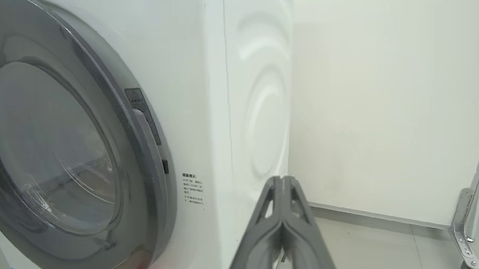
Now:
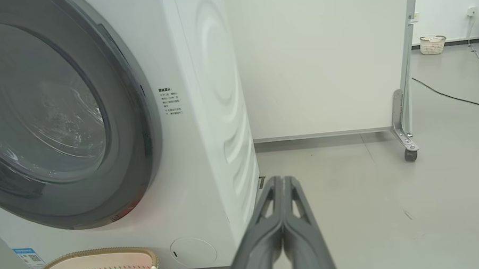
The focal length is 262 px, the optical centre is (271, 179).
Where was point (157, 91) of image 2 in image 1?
[180, 174]
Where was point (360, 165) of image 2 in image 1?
[403, 262]
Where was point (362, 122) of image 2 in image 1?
[416, 210]
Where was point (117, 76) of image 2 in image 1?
[136, 154]
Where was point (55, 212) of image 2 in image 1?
[48, 260]
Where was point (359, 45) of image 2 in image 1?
[432, 130]
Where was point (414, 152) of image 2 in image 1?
out of view
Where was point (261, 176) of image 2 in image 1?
hidden
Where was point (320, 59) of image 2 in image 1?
[382, 135]
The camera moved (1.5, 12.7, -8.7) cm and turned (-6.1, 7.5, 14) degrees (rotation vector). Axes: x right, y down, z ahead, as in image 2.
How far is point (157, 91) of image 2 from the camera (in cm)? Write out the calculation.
In image 1: (180, 174)
Lens distortion: small
Without the rotation = (180, 174) rotated by (6.1, -7.5, -14) degrees = (138, 173)
Parallax in y = 173 − 91 = 82 px
Pixels from centre = 173 − 179 = -6 px
Depth = (focal length × move down − pixels from centre × move ahead) / parallax = (262 × 12.7 − (-6) × (-8.7)) / 82 = (3327.4 − 52.2) / 82 = 3275.2 / 82 = 39.9 cm
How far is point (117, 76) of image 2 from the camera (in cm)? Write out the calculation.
In image 1: (136, 154)
Lens distortion: small
Without the rotation = (136, 154) rotated by (6.1, -7.5, -14) degrees = (82, 164)
Parallax in y = 164 − 76 = 88 px
Pixels from centre = 164 − 179 = -15 px
Depth = (focal length × move down − pixels from centre × move ahead) / parallax = (262 × 12.7 − (-15) × (-8.7)) / 88 = (3327.4 − 130.5) / 88 = 3196.9 / 88 = 36.3 cm
